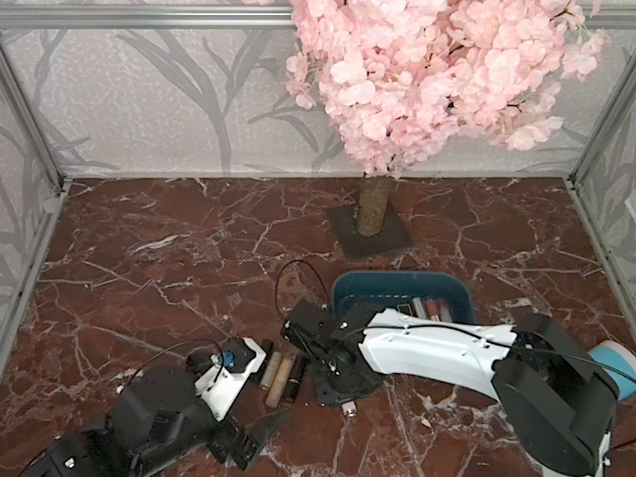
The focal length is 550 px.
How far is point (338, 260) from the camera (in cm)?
109.0
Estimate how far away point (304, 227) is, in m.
1.15
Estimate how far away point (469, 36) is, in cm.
69.5
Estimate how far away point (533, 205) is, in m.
1.19
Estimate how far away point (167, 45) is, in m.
1.03
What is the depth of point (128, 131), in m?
1.19
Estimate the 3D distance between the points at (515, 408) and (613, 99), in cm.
85.7
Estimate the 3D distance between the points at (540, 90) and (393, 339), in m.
0.40
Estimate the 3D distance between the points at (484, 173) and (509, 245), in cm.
22.6
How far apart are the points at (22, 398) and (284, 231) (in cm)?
56.0
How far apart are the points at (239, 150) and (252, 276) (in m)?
0.31
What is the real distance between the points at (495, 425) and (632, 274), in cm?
46.7
